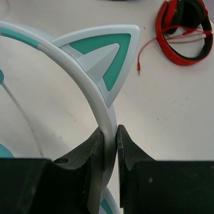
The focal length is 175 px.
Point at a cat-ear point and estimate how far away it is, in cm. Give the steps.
Location: (106, 53)
Edge pixels: (84, 70), (136, 25)
Size in pixels = √((136 − 84)² + (70 − 25)²) = 69 px
Actual size ≈ 4.0 cm
Distance from the camera = focal length × actual size ÷ size in pixels = 175 × 4.0 ÷ 69 = 10.1 cm
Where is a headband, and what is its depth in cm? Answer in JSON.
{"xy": [90, 85], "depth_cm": 10.8}
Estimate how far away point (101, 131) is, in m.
0.125
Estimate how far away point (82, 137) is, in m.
0.386
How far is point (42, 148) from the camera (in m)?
0.362
